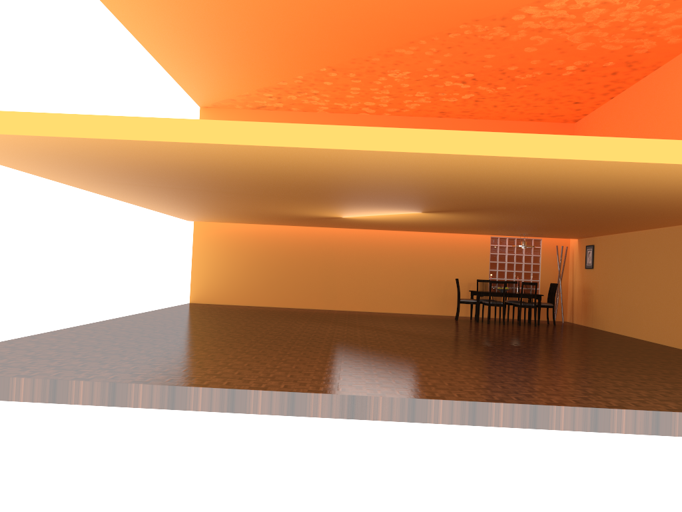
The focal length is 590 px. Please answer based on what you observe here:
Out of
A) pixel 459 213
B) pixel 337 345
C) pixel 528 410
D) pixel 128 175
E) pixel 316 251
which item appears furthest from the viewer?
pixel 316 251

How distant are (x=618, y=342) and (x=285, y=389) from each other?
6.31 metres

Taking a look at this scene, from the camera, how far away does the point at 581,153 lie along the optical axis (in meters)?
4.12

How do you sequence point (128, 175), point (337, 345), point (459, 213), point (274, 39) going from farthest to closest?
point (274, 39) > point (459, 213) > point (337, 345) > point (128, 175)

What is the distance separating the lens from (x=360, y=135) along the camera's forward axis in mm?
4155

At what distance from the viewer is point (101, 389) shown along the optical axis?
4145mm

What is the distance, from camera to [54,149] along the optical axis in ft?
15.4

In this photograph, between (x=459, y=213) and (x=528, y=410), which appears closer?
(x=528, y=410)

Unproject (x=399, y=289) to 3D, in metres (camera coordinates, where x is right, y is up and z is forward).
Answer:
(1.25, -0.71, 12.50)

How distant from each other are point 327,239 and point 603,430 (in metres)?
8.87

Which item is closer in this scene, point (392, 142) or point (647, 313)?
point (392, 142)

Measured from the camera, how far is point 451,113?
12210 mm

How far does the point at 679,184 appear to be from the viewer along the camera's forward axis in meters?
4.93

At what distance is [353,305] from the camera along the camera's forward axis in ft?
41.1

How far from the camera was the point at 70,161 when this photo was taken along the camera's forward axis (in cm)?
527

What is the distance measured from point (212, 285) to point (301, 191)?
21.7 feet

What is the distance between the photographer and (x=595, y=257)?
11.1 metres

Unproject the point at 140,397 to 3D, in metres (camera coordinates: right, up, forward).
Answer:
(-1.40, -0.99, 4.14)

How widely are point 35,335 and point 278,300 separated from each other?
648 cm

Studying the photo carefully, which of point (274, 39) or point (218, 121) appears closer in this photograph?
point (218, 121)

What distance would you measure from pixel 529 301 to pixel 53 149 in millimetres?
9327

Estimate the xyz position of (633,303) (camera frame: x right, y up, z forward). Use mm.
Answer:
(4727, -769, 9537)

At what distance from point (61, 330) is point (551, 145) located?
576 cm
